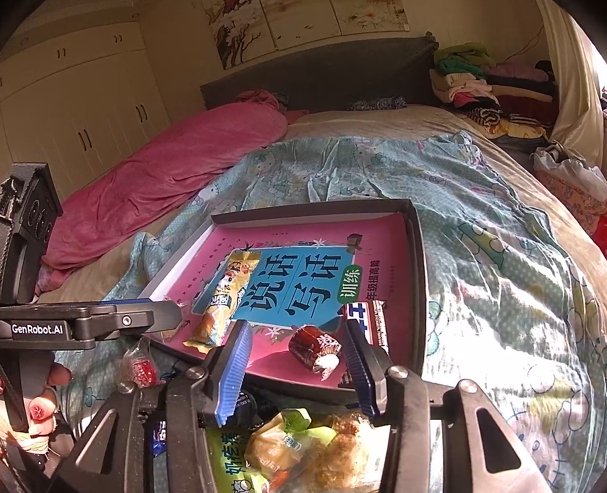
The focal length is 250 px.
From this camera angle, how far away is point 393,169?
459 millimetres

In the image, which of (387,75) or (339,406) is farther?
(387,75)

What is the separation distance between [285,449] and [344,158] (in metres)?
0.539

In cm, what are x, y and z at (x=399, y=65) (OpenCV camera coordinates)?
(72.7, -138.7, 138.0)

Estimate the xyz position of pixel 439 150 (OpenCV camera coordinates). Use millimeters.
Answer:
(321, -232, 482)

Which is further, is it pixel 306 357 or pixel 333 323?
pixel 333 323

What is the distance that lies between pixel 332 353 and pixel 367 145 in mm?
504

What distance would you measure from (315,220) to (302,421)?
255 millimetres

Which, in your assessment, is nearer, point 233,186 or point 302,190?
point 302,190

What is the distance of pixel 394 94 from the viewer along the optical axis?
1505 mm

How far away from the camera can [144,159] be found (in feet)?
2.069

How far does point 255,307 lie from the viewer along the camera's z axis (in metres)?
0.232

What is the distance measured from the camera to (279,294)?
0.240 m

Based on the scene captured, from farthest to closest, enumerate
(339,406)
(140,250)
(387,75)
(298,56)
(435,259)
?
1. (298,56)
2. (387,75)
3. (140,250)
4. (435,259)
5. (339,406)

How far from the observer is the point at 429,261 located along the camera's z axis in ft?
0.745

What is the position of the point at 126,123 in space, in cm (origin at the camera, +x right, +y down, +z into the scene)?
(-185.7, -135.6, 185.3)

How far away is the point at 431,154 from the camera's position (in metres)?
0.483

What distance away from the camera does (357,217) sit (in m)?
0.305

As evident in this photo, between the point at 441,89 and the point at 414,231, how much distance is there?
164.6cm

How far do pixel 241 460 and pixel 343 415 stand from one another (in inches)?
2.82

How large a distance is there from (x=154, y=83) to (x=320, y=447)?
3.396 m

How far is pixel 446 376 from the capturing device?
0.446ft

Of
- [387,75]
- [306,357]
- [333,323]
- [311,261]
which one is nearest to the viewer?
[306,357]
